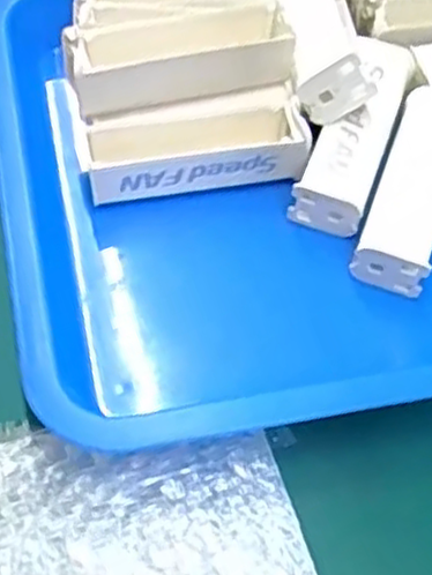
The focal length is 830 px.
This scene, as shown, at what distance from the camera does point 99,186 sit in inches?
14.83

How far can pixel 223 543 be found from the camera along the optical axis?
0.312 m

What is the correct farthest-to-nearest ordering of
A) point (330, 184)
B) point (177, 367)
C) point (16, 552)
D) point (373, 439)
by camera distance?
point (177, 367) → point (330, 184) → point (373, 439) → point (16, 552)

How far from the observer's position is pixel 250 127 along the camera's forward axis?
39.5 centimetres

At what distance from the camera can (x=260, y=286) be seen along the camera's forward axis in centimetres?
40.9

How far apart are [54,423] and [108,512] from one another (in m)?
0.043

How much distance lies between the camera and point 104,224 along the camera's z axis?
39.8cm

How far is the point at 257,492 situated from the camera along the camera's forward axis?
0.324 meters

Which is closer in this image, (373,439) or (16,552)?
(16,552)

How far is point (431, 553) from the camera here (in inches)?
13.33

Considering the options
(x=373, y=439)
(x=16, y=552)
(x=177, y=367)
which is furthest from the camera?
(x=177, y=367)

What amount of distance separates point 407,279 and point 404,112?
91mm

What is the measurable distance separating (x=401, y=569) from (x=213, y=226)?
0.585ft

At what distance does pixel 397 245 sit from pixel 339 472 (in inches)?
4.06

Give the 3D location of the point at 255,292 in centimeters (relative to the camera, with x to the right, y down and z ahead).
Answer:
(2.0, 0.3, 40.9)

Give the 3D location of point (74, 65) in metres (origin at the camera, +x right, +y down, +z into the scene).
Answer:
(-0.059, -0.093, 0.358)

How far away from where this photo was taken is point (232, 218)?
0.400 meters

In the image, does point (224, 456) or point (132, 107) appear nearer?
point (224, 456)

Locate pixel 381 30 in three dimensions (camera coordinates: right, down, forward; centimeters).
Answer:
(8.3, -12.8, 42.9)

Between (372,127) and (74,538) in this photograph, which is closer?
(74,538)

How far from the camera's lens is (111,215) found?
1.299 feet

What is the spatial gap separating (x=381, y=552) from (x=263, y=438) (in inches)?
2.72

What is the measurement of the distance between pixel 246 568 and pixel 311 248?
16.1 centimetres
